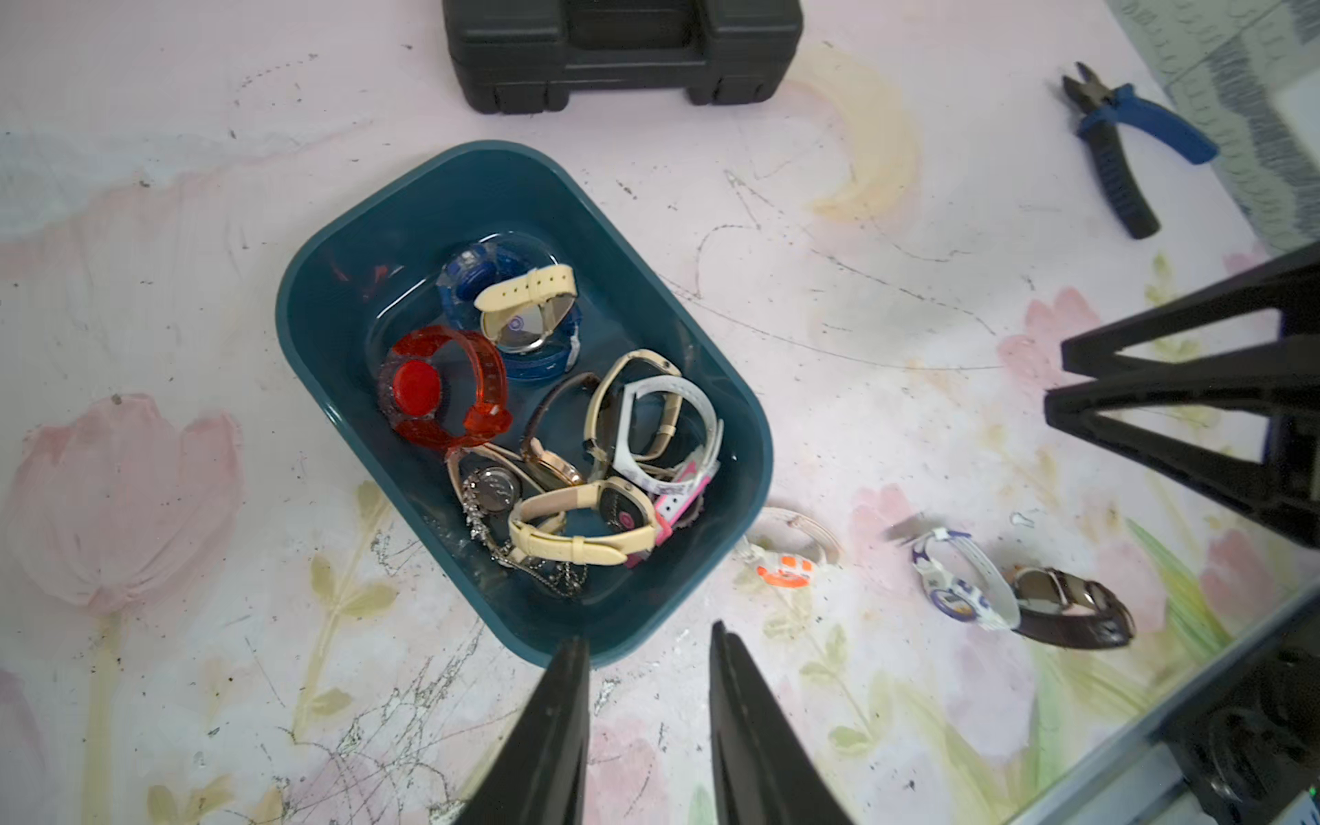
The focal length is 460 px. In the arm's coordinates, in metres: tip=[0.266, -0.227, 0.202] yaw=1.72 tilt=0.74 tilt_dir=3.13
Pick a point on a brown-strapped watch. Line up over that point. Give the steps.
Brown-strapped watch: pixel (1047, 591)
Where the gripper would land: (607, 580)
Offset right in the picture ≈ 0.285 m
Offset up in the picture ≈ -0.012 m
Picture right, in the arm's axes = (cos(yaw), sin(yaw)) = (cos(1.72), sin(1.72)) = (-0.149, 0.989)
Picture up, in the arm's axes = (-sin(yaw), cos(yaw)) = (-0.989, -0.149)
Move = offset right × picture right + offset up × picture up = 0.285 × (-0.149, 0.989) + (-0.012) × (-0.989, -0.149) = (-0.031, 0.284) m
Goal = tip + move = (0.266, -0.227) + (-0.031, 0.284) = (0.235, 0.057) m
Distance to move = √((-0.031)² + 0.284²) = 0.286 m
Lined up before moving (within 0.02 m)? 0.286 ≥ 0.02, so no
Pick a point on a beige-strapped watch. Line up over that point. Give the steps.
Beige-strapped watch: pixel (612, 496)
Where the gripper would land: (607, 580)
Offset right in the picture ≈ 0.000 m
Offset up in the picture ≈ 0.042 m
Picture right, in the arm's axes = (cos(yaw), sin(yaw)) = (cos(1.72), sin(1.72)) = (-0.149, 0.989)
Picture up, in the arm's axes = (-sin(yaw), cos(yaw)) = (-0.989, -0.149)
Move = offset right × picture right + offset up × picture up = 0.000 × (-0.149, 0.989) + 0.042 × (-0.989, -0.149) = (-0.042, -0.006) m
Goal = tip + move = (0.266, -0.227) + (-0.042, -0.006) = (0.224, -0.233) m
Distance to move = √((-0.042)² + (-0.006)²) = 0.042 m
Lined up before moving (within 0.02 m)? 0.042 ≥ 0.02, so no
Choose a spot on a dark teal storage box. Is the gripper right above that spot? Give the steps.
Dark teal storage box: pixel (355, 290)
Where the gripper would land: (607, 580)
Offset right in the picture ≈ -0.145 m
Offset up in the picture ≈ 0.150 m
Picture right, in the arm's axes = (cos(yaw), sin(yaw)) = (cos(1.72), sin(1.72)) = (-0.149, 0.989)
Picture up, in the arm's axes = (-sin(yaw), cos(yaw)) = (-0.989, -0.149)
Move = offset right × picture right + offset up × picture up = -0.145 × (-0.149, 0.989) + 0.150 × (-0.989, -0.149) = (-0.127, -0.166) m
Goal = tip + move = (0.266, -0.227) + (-0.127, -0.166) = (0.139, -0.393) m
Distance to move = √((-0.127)² + (-0.166)²) = 0.209 m
Lined up (within 0.02 m)? 0.209 ≥ 0.02, so no
